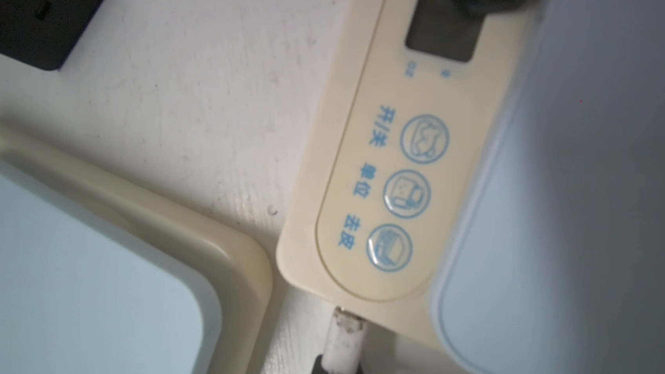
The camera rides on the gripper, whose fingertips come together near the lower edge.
Input: For the black charger, what's the left/right correction for the gripper?
1) left by 12 centimeters 2) right by 12 centimeters
Output: 1)
Input: Give the along-axis distance from the fingertip plane to the black charger.
1) 4 centimeters 2) 2 centimeters 3) 3 centimeters 4) 6 centimeters
Output: 4)
